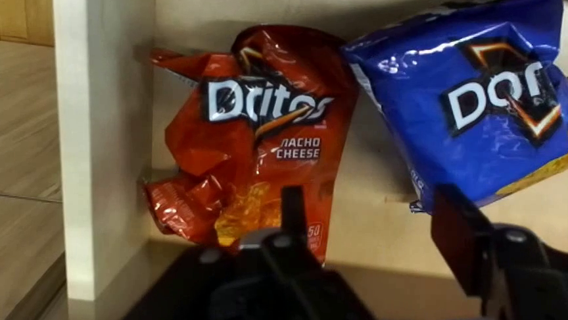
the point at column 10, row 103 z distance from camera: 0.55 m.
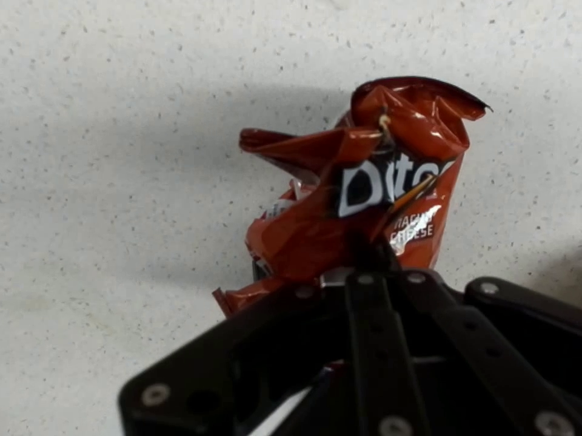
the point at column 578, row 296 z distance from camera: 0.28 m.
